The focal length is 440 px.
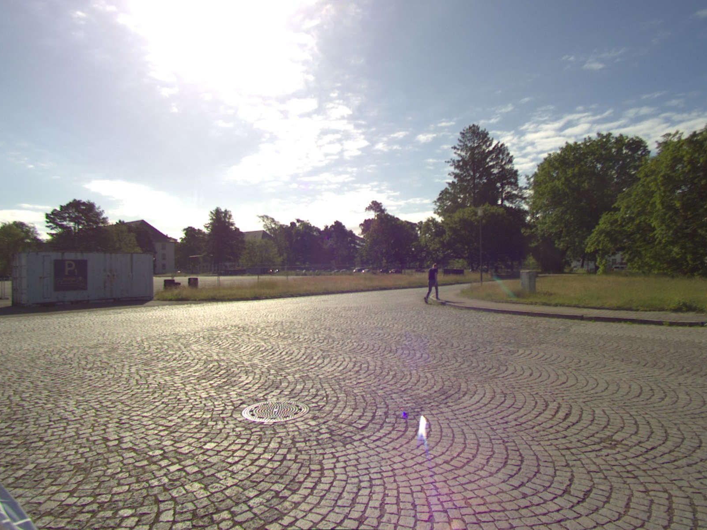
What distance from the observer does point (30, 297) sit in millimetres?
19788

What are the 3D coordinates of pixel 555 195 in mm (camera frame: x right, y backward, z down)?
(25380, -56543, -8475)

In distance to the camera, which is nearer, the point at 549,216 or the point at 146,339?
the point at 146,339

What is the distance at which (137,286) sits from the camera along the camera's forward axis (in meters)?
23.8

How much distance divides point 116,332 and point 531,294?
576 inches

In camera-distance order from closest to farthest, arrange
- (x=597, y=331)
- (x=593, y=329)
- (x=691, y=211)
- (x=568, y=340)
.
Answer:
(x=568, y=340), (x=597, y=331), (x=593, y=329), (x=691, y=211)

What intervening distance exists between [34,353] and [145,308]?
12.6 m

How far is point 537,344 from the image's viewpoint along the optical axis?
868cm

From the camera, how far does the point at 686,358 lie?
23.3ft

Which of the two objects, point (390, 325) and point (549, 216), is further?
point (549, 216)

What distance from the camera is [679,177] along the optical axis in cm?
2687

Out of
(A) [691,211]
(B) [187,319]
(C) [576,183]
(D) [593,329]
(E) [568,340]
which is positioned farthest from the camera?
(C) [576,183]

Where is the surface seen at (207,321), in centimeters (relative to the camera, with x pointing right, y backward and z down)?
(-436, -1301, 166)

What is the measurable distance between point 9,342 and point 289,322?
6.60m

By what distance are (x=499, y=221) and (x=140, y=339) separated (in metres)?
65.0

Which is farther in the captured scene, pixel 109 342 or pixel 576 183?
pixel 576 183

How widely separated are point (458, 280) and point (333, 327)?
39.5 meters

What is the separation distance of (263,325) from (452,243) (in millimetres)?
59853

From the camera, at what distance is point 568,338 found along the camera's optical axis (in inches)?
361

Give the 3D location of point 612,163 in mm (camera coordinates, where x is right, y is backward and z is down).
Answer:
(31246, -54651, -11916)

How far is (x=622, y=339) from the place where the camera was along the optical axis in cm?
899

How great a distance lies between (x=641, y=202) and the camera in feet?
109

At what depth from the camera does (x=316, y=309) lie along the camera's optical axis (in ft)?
57.4
